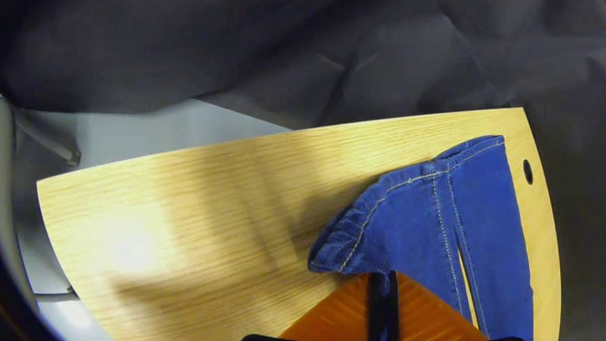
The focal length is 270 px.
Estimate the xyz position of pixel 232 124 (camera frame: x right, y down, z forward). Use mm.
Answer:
(-283, -194, 1018)

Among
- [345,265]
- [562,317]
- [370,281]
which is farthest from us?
[562,317]

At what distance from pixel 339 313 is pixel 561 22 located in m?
0.683

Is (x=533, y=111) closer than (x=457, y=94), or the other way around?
(x=533, y=111)

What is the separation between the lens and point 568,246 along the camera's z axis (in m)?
0.412

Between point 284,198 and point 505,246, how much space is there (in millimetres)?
326

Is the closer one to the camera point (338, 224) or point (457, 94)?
point (338, 224)

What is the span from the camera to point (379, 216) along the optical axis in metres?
0.184

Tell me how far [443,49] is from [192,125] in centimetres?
87.4

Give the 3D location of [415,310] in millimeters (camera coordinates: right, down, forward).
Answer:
(40, 65, 87)

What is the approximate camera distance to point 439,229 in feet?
0.724

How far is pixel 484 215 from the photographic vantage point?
0.265 meters

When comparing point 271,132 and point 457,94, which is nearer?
point 457,94

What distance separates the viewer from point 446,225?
0.741 feet

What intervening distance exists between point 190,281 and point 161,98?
83.5cm

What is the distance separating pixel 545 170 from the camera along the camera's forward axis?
1.502 ft

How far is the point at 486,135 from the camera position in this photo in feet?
1.020

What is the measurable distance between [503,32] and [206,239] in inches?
26.43

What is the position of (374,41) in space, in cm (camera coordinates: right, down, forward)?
(15.3, -35.7, 56.4)

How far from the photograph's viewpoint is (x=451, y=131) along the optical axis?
0.270 meters

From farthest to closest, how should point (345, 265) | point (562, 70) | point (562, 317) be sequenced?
point (562, 317) → point (562, 70) → point (345, 265)

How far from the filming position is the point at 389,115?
77.3 cm

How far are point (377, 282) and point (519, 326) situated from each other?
0.422 m
